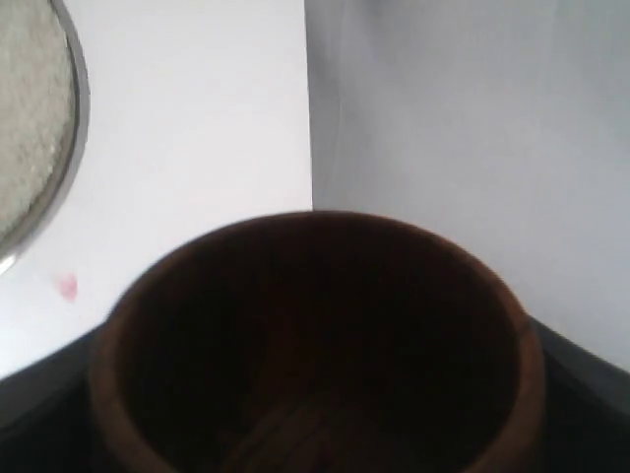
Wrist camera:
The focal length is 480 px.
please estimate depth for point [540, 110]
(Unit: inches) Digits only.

20.6

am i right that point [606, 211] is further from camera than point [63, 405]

Yes.

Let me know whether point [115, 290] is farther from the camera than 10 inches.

Yes.

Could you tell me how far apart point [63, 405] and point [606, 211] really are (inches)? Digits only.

22.2

